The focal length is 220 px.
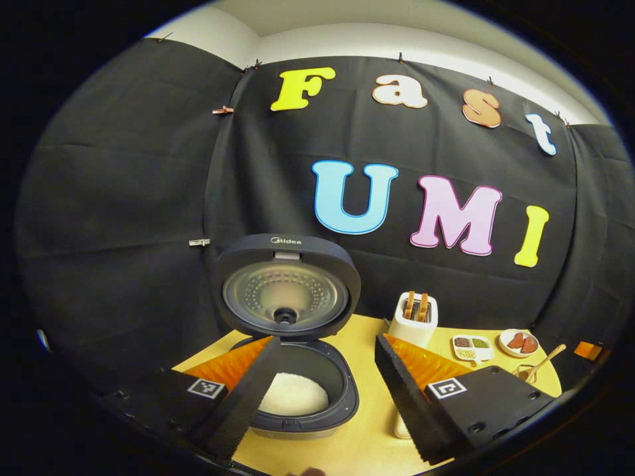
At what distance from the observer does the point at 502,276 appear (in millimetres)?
612

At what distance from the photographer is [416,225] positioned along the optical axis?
720 millimetres

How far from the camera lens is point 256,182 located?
870 millimetres

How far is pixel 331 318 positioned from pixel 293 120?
900mm

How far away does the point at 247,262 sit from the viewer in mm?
265

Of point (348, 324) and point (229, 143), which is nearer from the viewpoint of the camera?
point (348, 324)

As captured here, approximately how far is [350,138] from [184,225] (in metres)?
0.824

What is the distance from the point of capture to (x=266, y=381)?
0.100 metres

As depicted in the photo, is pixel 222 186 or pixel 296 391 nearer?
pixel 296 391

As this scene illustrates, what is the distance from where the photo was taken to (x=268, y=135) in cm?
85.7

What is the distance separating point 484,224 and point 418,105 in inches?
23.90

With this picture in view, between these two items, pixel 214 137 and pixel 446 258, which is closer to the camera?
pixel 446 258

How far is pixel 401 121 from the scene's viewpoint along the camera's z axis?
67.4cm

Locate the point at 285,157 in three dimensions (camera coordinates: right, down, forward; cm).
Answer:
(-14.2, -39.4, 84.8)

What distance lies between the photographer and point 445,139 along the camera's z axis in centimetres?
62.1

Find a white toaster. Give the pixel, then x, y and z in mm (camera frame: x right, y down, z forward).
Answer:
[412, 326], at (238, 254, 452)

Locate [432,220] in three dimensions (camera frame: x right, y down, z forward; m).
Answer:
(0.426, -0.076, 0.698)

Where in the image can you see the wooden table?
[362,443]

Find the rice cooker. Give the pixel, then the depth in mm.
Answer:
(303,390), 325 mm

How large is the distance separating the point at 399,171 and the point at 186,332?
1.264m
